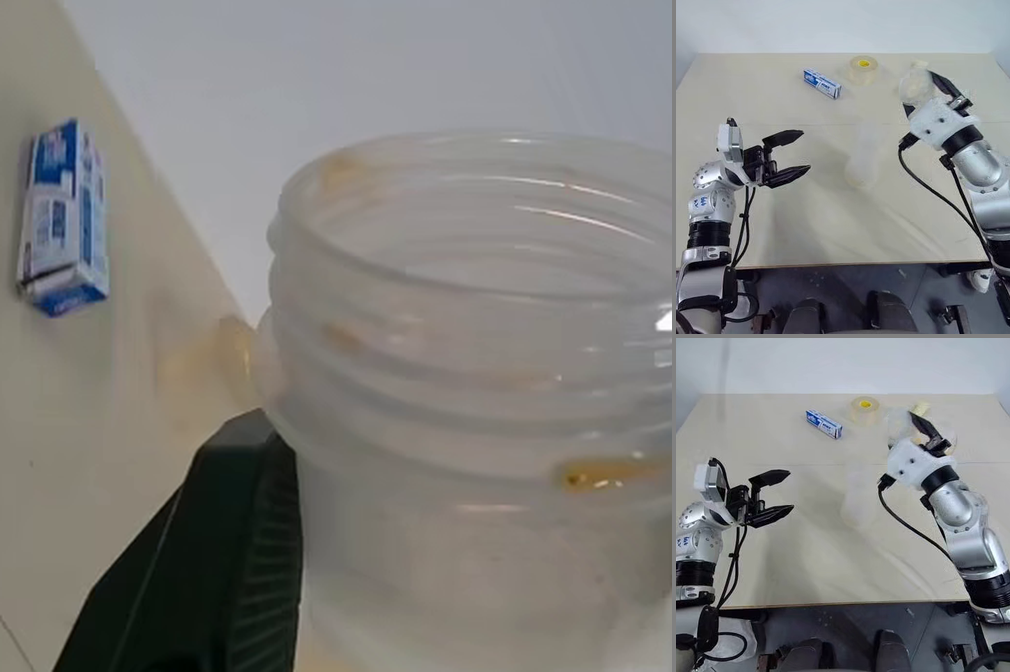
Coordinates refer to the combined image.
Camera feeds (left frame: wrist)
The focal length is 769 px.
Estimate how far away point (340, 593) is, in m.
0.085
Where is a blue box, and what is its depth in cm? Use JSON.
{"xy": [64, 220], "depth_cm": 43.7}
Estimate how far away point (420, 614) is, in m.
0.084
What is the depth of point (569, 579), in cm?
7.7
